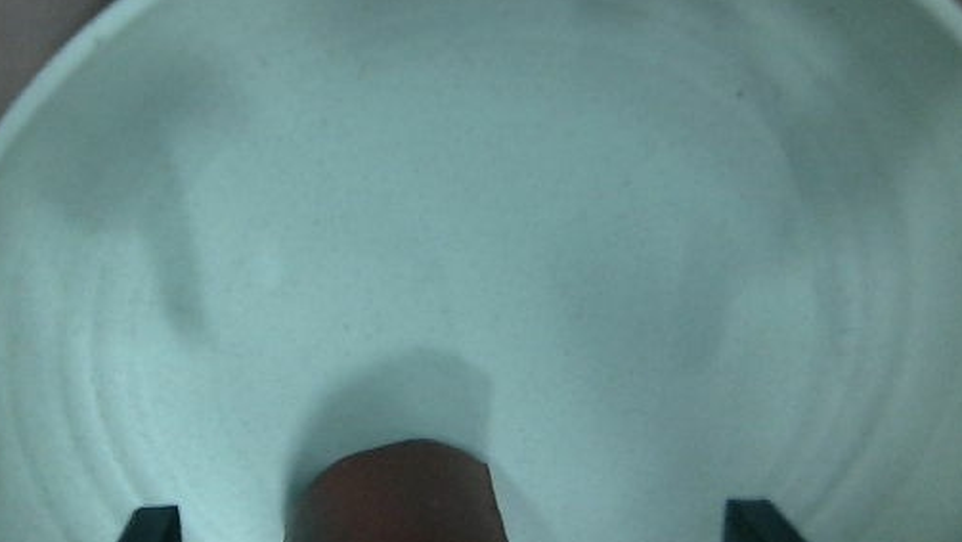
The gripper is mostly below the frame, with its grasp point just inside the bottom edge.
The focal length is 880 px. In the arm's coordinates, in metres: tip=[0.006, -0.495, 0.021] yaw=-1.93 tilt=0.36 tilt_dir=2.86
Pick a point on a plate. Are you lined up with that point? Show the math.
Plate: at (561, 165)
Going straight down, the gripper lands at: (446, 524)
Gap right in the image ≈ 0.022 m
Gap up in the image ≈ 0.059 m
Image right, in the arm's axes = (cos(yaw), sin(yaw)) = (cos(-1.93), sin(-1.93)) = (-0.352, -0.936)
Image up, in the arm's axes = (-sin(yaw), cos(yaw)) = (0.936, -0.352)
Move = gap right · image right + gap up · image up = 0.022 · (-0.352, -0.936) + 0.059 · (0.936, -0.352) = (0.047, -0.041) m
Goal = tip + move = (0.006, -0.495) + (0.047, -0.041) = (0.053, -0.536) m
Length of the move = √(0.047² + (-0.041)²) = 0.062 m
Lined up (within 0.02 m)? 0.062 ≥ 0.02, so no
